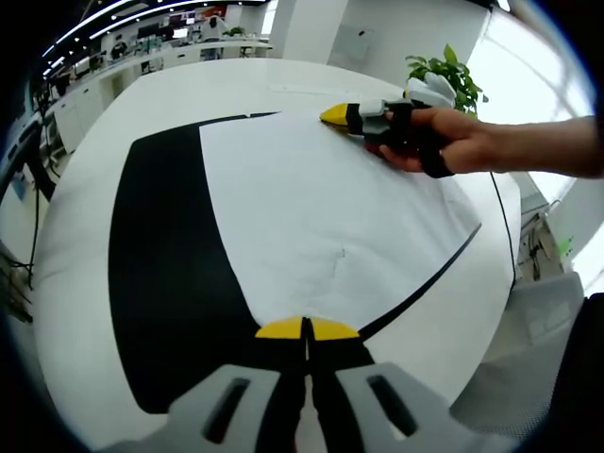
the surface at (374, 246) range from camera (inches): 6
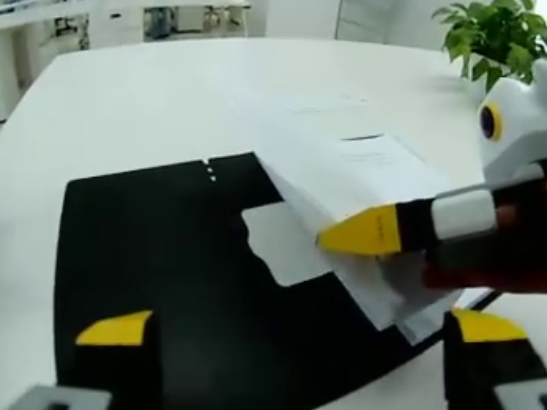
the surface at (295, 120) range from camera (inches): 21
